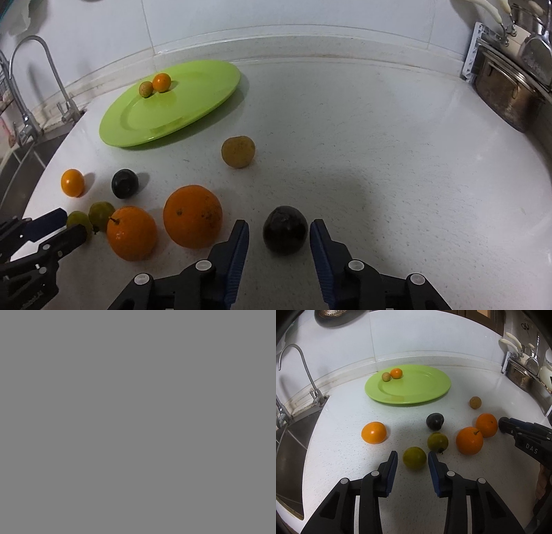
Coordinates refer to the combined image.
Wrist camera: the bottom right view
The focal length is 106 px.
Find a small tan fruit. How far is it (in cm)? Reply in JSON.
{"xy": [386, 377], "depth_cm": 25.7}
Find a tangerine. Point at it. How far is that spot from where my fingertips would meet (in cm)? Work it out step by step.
Where the fingertips would meet: pixel (412, 454), depth ≈ 13.1 cm
Tangerine: pixel (374, 432), depth ≈ 13.6 cm
Ahead = object depth - fingertip depth = 13.6 - 13.1 = 0.5 cm
Right of the fingertips ≈ -5.2 cm
Down from the fingertips ≈ -2.7 cm
Distance = √(ahead² + right² + down²) = √(0.5² + (-5.2)² + (-2.7)²) = 5.9 cm
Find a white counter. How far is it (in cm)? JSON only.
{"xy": [345, 458], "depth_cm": 13.7}
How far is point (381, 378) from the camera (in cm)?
26.9
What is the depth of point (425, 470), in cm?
12.6
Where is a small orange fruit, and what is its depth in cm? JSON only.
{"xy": [396, 373], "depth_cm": 26.2}
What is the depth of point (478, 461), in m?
0.13
